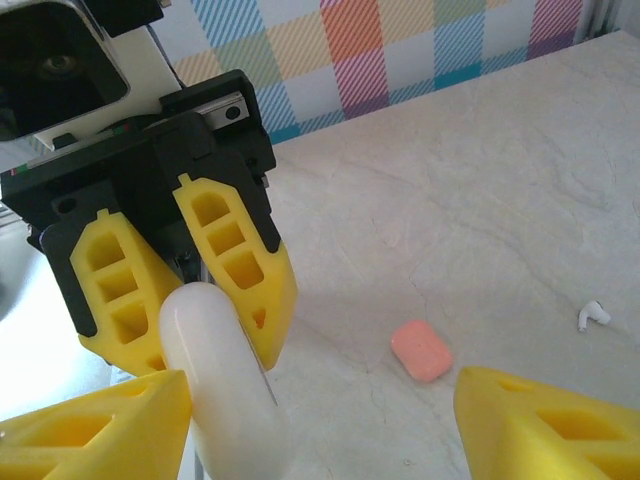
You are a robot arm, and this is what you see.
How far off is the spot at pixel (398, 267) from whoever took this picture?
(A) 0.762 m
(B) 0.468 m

(B) 0.468 m

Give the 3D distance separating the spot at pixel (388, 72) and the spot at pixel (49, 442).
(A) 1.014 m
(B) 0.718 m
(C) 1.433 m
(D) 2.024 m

(B) 0.718 m

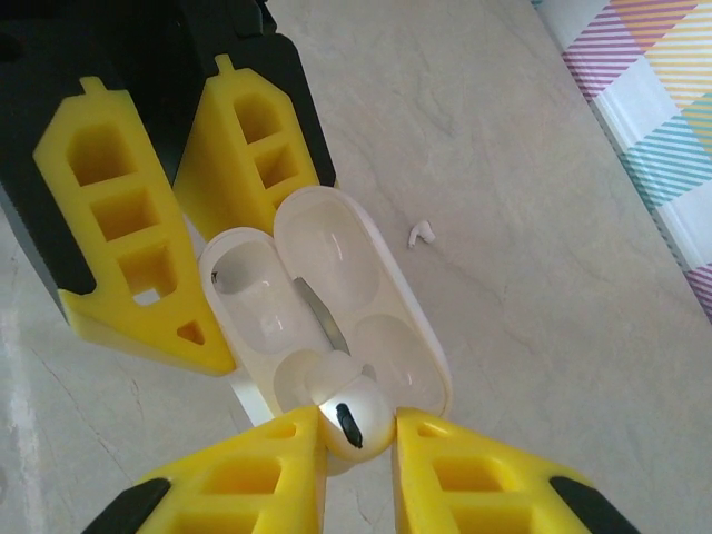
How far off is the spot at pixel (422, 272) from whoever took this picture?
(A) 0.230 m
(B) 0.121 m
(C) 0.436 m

(C) 0.436 m

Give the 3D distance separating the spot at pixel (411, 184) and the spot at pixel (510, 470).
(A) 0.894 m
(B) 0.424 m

(B) 0.424 m

